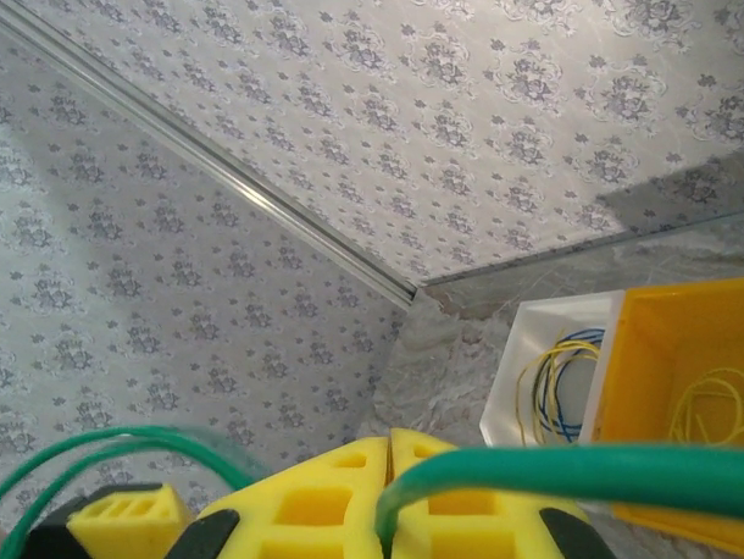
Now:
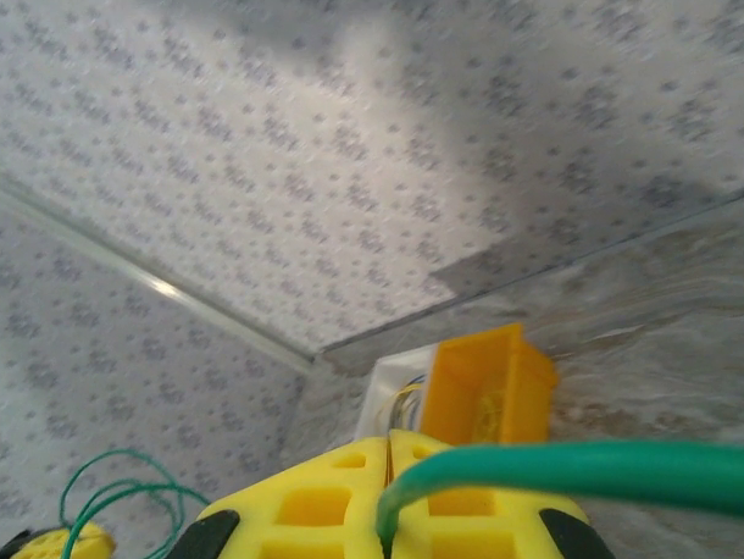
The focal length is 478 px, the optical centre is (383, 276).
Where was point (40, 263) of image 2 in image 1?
[124, 155]
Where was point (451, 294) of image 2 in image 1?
[619, 228]
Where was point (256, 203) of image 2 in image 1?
[379, 86]
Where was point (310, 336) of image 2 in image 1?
[414, 266]
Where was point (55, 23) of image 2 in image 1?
out of view
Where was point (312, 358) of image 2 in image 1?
[413, 291]
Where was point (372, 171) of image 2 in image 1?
[560, 34]
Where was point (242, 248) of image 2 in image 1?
[351, 150]
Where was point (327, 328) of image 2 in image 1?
[437, 259]
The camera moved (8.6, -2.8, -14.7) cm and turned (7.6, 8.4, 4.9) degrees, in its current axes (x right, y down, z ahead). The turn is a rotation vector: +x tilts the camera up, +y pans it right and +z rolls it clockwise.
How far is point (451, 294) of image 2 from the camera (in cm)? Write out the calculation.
In image 1: (619, 228)
Lens distortion: small
Without the rotation = (619, 228) rotated by (-7.6, -8.4, -4.9) degrees = (534, 277)
Shift in x = 534 - 451 = 83 px
Pixels from centre = 534 - 383 = 151 px
Depth = (focal length * move right - pixels from centre * move ahead) / shift = (478 * 8.6 - 151 * (-14.7)) / 83 = (4110.8 - (-2219.7)) / 83 = 6330.5 / 83 = 76.3 cm
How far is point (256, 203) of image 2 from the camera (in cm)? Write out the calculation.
In image 1: (379, 86)
Lens distortion: small
Without the rotation = (379, 86) rotated by (-7.6, -8.4, -4.9) degrees = (297, 158)
Shift in y = 158 - 203 = -45 px
Pixels from centre = 158 - 276 = -118 px
Depth = (focal length * move down - pixels from centre * move ahead) / shift = (478 * (-2.8) - (-118) * (-14.7)) / (-45) = (-1338.4 - 1734.6) / (-45) = -3073 / (-45) = 68.3 cm
